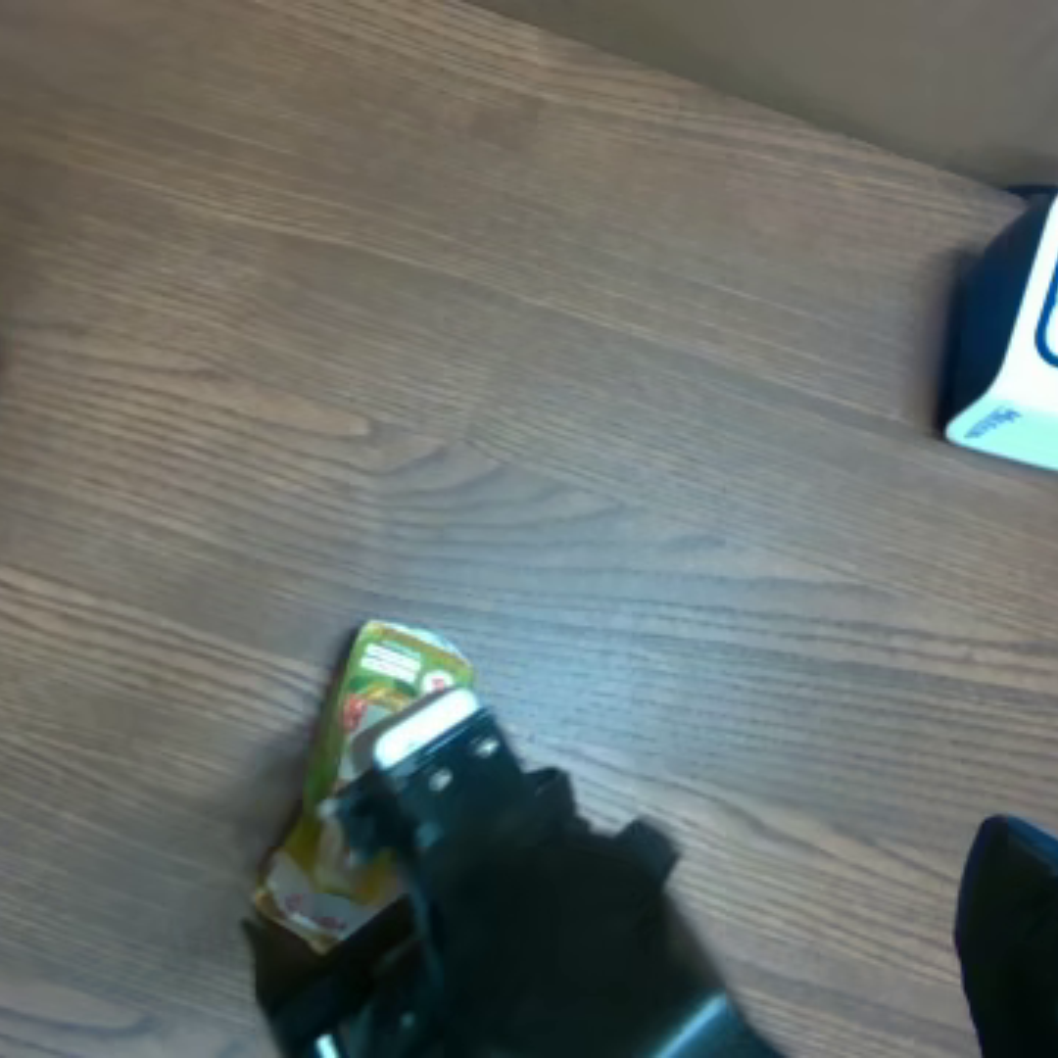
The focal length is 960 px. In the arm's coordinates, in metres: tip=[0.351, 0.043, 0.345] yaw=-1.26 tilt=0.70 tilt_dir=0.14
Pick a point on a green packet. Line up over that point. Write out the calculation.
Green packet: pixel (380, 680)
Spot straight below the gripper: (337, 785)
Offset right in the picture ≈ 0.015 m
Offset up in the picture ≈ 0.043 m
Picture right, in the arm's axes = (cos(yaw), sin(yaw)) = (cos(-1.26), sin(-1.26)) = (0.306, -0.952)
Picture up, in the arm's axes = (-sin(yaw), cos(yaw)) = (0.952, 0.306)
Move = offset right * picture right + offset up * picture up = 0.015 * (0.306, -0.952) + 0.043 * (0.952, 0.306) = (0.046, -0.001) m
New position = tip + move = (0.351, 0.043) + (0.046, -0.001) = (0.397, 0.042) m
Length of the move = sqrt(0.046^2 + (-0.001)^2) = 0.046 m
Lined up to begin with (within 0.02 m)? 0.046 >= 0.02, so no
